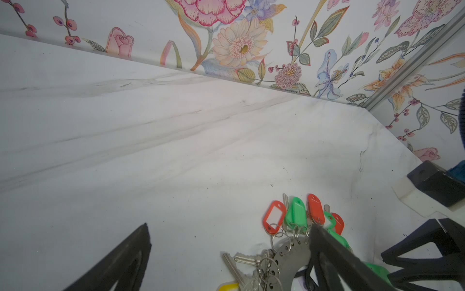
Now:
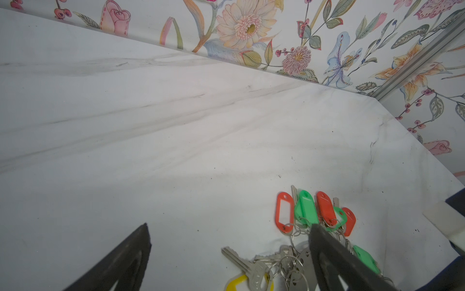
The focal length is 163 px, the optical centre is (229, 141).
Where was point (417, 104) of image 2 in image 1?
[405, 113]
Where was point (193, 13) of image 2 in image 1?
[191, 37]
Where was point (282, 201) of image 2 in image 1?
[274, 208]
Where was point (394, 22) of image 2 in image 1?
[376, 40]
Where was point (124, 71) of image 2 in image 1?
[128, 91]
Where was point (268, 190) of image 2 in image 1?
[261, 198]
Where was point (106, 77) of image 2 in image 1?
[112, 97]
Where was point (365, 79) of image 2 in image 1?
[355, 91]
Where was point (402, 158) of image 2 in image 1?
[392, 165]
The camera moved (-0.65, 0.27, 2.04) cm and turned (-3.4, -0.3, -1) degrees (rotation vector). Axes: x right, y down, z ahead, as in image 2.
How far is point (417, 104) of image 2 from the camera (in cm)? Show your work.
In image 1: (405, 113)
Lens distortion: small
With the camera's turn undone = (405, 113) rotated by (3.4, 0.3, 1) degrees = (409, 106)
Parallax in x = 409 − 417 = -8 px, too small to triangulate
Depth ≈ 59.1 cm
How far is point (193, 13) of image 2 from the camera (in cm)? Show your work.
In image 1: (191, 37)
Lens distortion: small, but non-square pixels can throw off triangulation
Depth ≈ 34.0 cm
